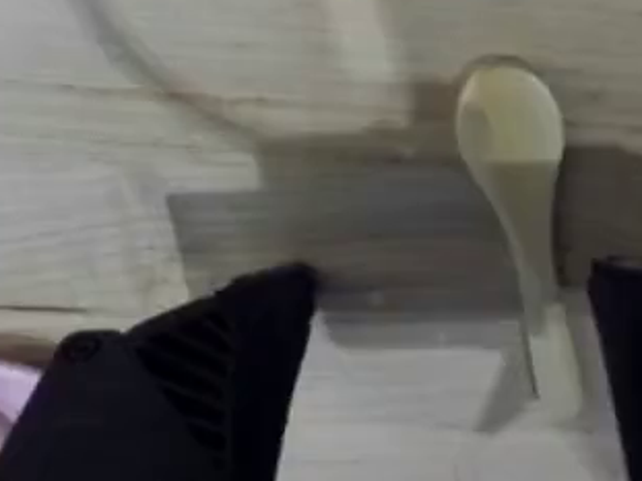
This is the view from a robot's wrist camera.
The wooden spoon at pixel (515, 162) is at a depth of 17.6 cm.
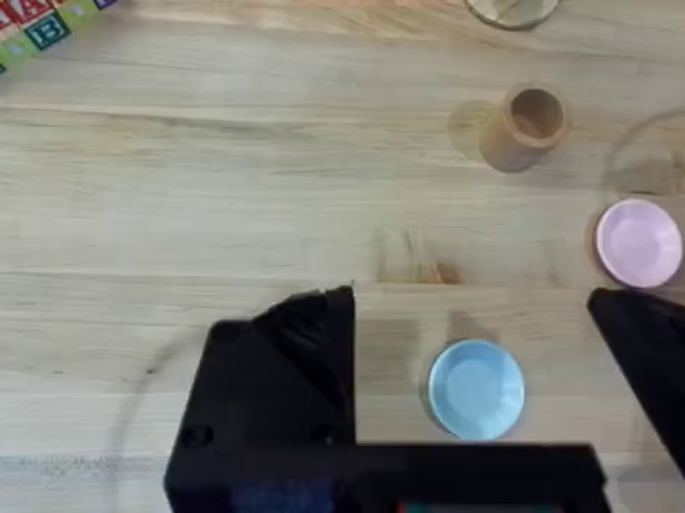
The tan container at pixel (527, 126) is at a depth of 44.2 cm.
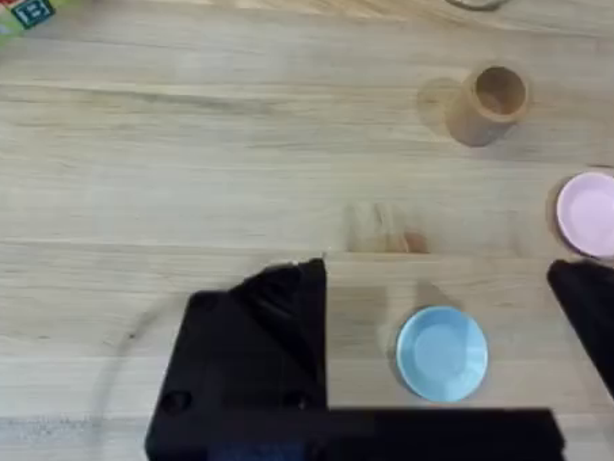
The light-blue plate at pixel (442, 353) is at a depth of 41.8 cm.
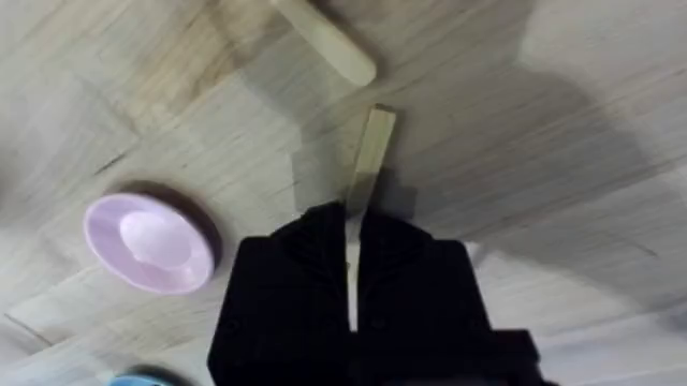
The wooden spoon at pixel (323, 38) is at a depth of 15.8 cm.
